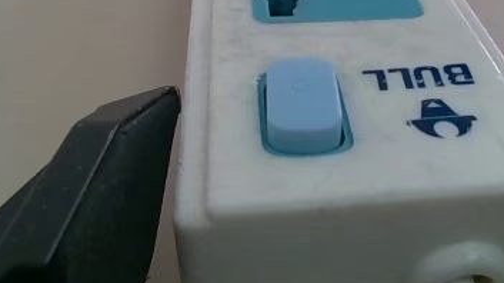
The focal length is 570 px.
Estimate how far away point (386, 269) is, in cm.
7.9
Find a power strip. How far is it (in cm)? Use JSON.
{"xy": [371, 160], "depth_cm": 7.6}
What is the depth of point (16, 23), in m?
0.159
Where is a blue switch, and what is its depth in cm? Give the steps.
Position in the image: (304, 119)
Opposite edges: (266, 105), (341, 105)
Apparent size = 341 − 266 = 75 px
True size ≈ 1.1 cm
Distance = focal length × true size ÷ apparent size = 570 × 1.1 ÷ 75 = 8.4 cm
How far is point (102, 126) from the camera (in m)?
0.079
